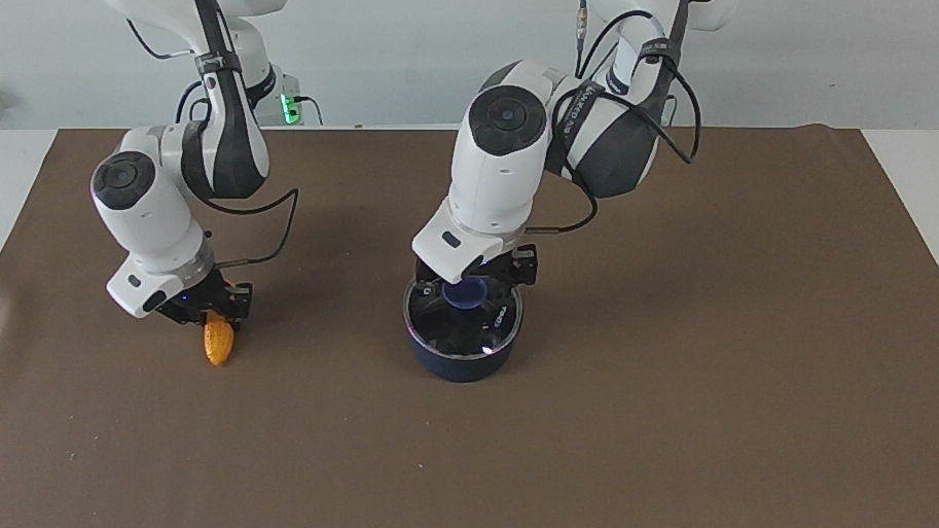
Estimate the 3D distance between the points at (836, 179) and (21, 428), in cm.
141.4
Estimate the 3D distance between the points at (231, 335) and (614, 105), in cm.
65.0
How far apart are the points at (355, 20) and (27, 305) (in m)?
1.136
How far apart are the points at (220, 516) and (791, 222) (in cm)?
103.4
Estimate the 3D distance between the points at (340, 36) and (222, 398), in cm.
120.6
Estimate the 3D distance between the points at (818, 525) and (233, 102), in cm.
92.0
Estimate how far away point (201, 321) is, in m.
0.937
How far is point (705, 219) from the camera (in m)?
1.116
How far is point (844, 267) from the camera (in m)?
1.073
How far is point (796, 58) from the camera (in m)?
1.919
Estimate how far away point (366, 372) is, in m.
0.941
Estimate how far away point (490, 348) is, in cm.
89.3
